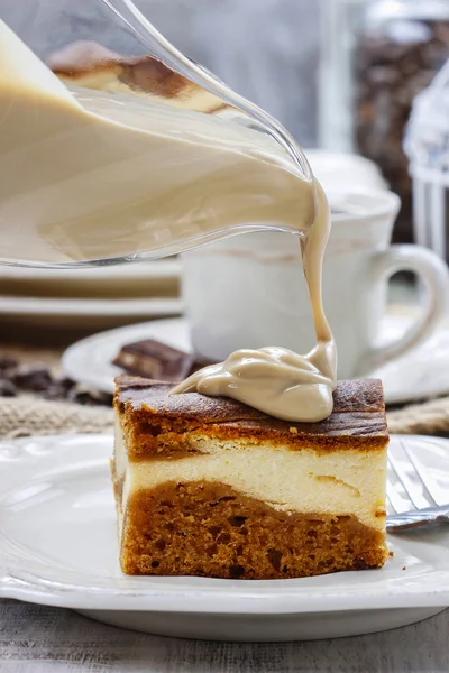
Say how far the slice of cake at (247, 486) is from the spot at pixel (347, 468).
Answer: approximately 1.0 inches
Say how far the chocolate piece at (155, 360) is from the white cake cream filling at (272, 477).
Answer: approximately 7.0 inches
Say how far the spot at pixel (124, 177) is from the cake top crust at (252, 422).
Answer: approximately 2.8 inches
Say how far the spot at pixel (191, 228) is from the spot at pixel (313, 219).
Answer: approximately 1.3 inches
